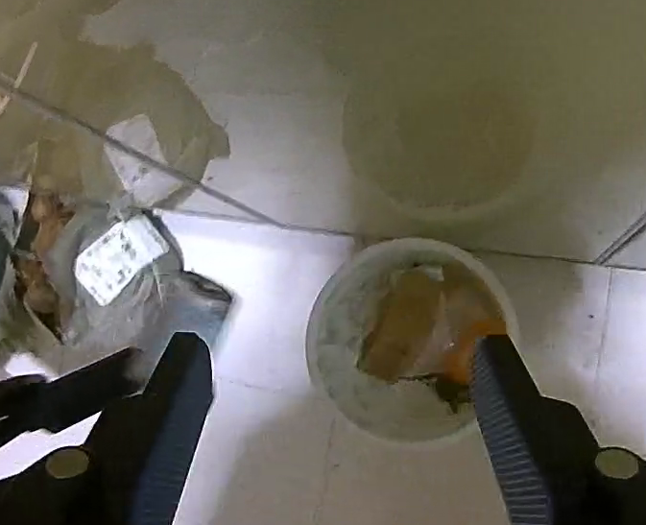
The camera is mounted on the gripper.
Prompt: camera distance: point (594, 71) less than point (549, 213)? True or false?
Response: true

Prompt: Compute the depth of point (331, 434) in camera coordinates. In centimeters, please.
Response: 68.3 cm or so.

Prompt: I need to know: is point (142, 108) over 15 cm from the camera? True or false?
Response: true

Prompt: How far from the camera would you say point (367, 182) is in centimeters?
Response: It's about 37.1 cm away.

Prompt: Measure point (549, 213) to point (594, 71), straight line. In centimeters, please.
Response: I'd say 22.9 cm.

